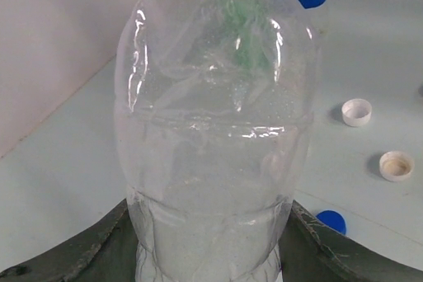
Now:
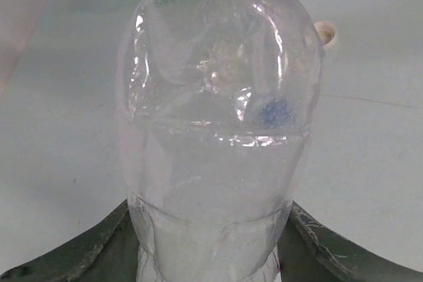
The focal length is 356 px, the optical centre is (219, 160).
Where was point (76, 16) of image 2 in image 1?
hidden
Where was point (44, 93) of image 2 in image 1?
[103, 117]
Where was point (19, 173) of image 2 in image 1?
[49, 184]
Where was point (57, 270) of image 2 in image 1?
on the gripper
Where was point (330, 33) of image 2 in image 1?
[405, 165]
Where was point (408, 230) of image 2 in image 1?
out of view
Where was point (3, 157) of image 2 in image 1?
[41, 163]
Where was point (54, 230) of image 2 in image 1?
hidden
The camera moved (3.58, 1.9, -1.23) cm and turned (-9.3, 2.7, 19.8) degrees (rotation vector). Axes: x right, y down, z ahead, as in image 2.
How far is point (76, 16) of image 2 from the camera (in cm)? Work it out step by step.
Match in image 1: hidden, so can't triangulate
Depth: about 57.3 cm
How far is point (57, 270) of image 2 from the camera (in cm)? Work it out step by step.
Match in image 1: it moves with the camera, so can't triangulate
Depth: about 7.3 cm
